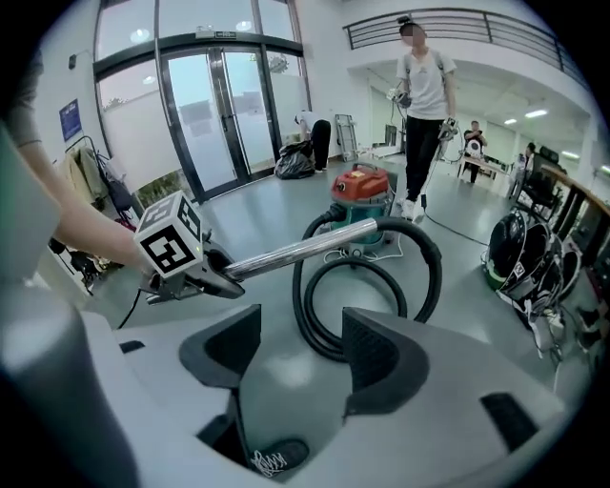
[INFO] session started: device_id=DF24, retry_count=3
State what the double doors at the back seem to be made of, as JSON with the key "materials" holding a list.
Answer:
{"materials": ["glass", "metal"]}
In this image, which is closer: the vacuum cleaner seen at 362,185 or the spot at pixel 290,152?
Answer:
vacuum cleaner seen at 362,185
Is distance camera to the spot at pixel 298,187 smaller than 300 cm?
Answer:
Yes.
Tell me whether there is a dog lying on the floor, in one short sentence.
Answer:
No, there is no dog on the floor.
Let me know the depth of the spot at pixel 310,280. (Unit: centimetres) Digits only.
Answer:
66
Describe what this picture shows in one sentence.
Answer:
A fisheye view from a gripper shows a bright indoor space with a red and teal vacuum cleaner on the floor, a hand-held device with a marker cube near its metal pipe, and several people in the background.
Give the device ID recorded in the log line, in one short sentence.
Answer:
The device ID is DF24.
